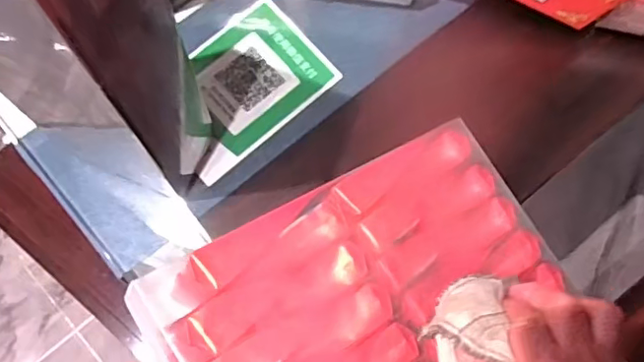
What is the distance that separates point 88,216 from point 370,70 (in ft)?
0.896

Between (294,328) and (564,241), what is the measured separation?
3.179 ft

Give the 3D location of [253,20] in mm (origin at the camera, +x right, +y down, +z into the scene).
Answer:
(-61, -139, 527)

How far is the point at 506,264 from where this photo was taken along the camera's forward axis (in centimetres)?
40.7

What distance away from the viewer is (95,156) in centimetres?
48.0

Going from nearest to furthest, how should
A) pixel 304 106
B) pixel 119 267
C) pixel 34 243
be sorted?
1. pixel 119 267
2. pixel 304 106
3. pixel 34 243

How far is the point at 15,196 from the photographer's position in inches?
30.24

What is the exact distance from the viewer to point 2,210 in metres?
0.768

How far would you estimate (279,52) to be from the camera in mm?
518

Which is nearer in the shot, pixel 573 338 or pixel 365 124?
pixel 573 338

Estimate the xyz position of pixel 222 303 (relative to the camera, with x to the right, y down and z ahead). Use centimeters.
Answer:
(-5.7, 7.0, 31.9)

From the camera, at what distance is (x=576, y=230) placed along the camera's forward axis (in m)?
1.181

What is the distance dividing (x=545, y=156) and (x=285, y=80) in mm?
239

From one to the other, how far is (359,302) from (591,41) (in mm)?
352

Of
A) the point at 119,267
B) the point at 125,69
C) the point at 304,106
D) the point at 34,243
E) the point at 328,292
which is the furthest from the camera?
the point at 34,243

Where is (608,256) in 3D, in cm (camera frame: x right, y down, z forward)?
(57.7, 15.6, 115.7)

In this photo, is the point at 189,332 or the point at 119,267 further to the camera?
the point at 119,267

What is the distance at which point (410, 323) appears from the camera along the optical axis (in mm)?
356

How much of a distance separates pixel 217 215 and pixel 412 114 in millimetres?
199

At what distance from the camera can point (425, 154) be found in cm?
41.9

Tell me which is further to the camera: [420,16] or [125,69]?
[420,16]

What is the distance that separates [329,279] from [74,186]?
25.0 centimetres

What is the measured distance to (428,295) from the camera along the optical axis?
14.63 inches
